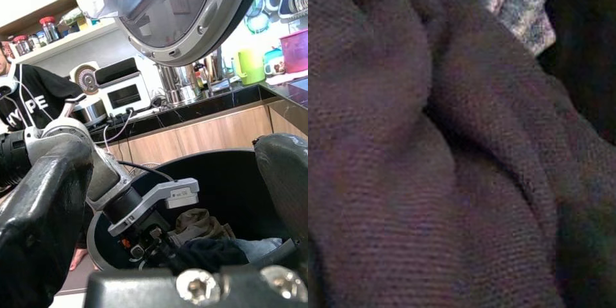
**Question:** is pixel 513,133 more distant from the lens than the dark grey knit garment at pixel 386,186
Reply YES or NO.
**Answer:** YES

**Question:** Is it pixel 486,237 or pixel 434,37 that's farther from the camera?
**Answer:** pixel 434,37

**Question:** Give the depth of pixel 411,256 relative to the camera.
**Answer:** 0.068 metres

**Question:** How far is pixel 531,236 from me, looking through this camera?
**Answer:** 0.083 metres

